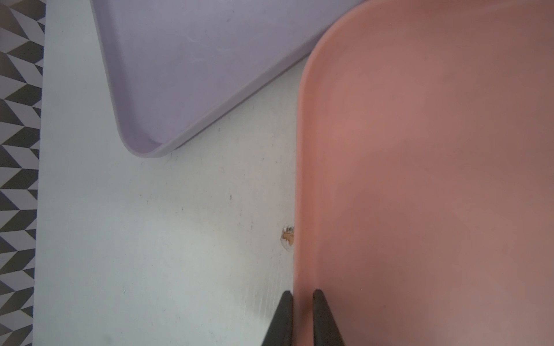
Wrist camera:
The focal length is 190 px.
Distance from the fingertips to the pink tray at (x=419, y=179): 7.8 centimeters.
